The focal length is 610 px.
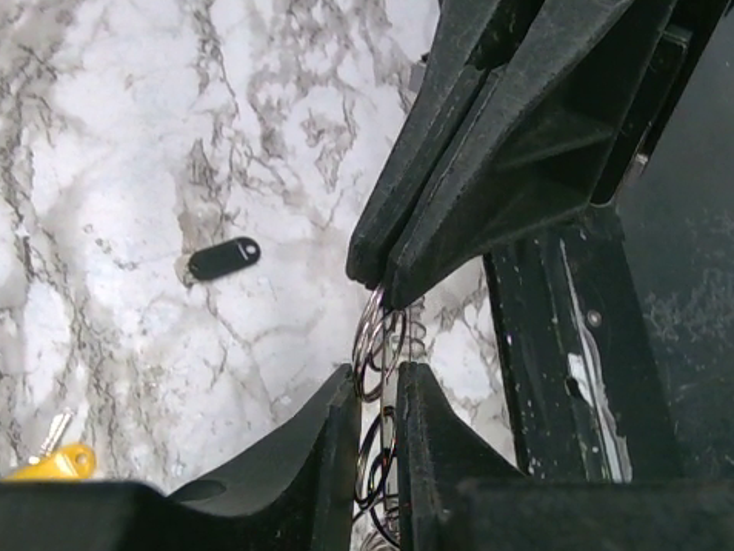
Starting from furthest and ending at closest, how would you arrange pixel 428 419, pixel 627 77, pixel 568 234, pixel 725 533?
pixel 568 234 → pixel 627 77 → pixel 428 419 → pixel 725 533

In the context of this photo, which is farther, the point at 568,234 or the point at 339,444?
the point at 568,234

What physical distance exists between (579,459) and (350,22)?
15.80 inches

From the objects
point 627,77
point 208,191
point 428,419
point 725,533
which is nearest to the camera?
point 725,533

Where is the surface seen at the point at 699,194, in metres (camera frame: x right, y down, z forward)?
(0.306, -0.075, 0.536)

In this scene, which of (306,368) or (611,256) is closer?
(306,368)

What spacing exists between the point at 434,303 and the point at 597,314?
13.2 cm

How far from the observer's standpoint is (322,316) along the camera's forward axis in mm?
408

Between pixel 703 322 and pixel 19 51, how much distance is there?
0.56 metres

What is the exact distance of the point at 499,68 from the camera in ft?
0.42

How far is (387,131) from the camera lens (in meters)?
0.49

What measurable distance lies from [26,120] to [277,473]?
0.42m

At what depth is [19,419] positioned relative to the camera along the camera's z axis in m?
0.34

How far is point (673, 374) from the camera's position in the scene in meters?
0.45

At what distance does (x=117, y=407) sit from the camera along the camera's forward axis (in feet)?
1.17

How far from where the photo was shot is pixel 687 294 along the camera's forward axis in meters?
0.48

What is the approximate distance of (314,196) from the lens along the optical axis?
0.45 m

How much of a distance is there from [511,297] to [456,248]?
323mm

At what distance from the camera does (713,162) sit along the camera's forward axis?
0.56 metres

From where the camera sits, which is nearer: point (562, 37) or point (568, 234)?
point (562, 37)

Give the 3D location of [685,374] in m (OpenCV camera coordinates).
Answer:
(0.249, 0.077, 0.450)

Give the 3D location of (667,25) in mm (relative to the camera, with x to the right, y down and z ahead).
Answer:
(76, -63, 149)

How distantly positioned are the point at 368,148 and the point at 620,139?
1.072ft
